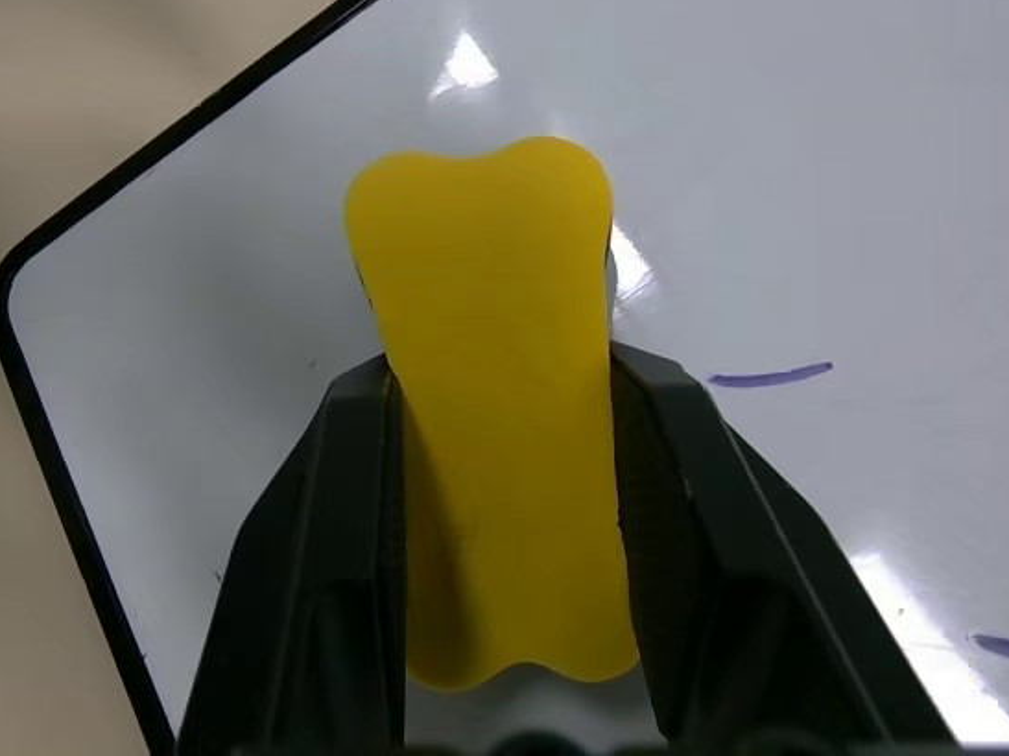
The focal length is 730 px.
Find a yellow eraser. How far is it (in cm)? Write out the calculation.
Position in the image: (484, 240)
Endpoints: (475, 155), (506, 669)
Apparent size = √((506 - 475)² + (669 - 155)²) = 515 px
Real size ≈ 6.4 cm
Distance from the camera = focal length · real size / apparent size = 730 · 6.4 / 515 = 9.1 cm
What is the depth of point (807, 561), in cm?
6.2
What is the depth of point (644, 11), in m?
0.114
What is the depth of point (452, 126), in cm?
11.8
